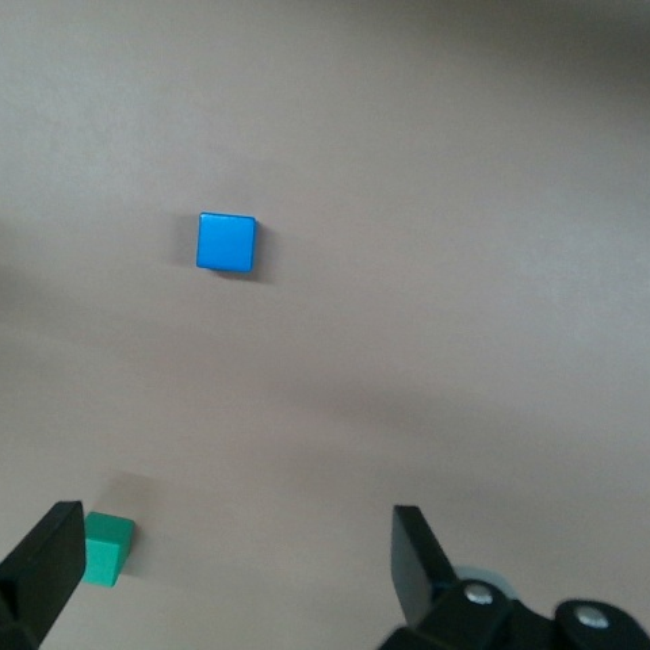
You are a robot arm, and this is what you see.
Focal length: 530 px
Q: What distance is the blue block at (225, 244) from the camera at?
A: 0.473 m or so.
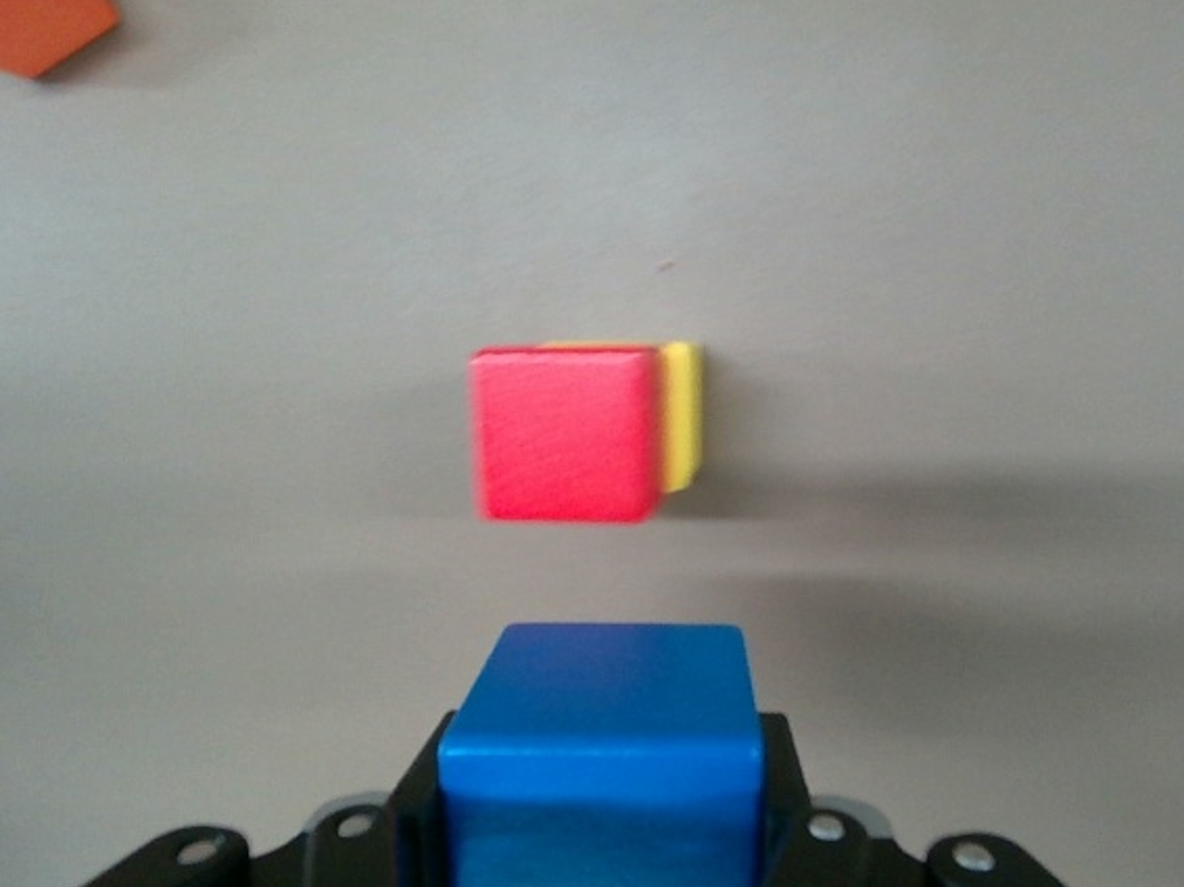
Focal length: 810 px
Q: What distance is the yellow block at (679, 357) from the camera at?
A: 0.265 m or so.
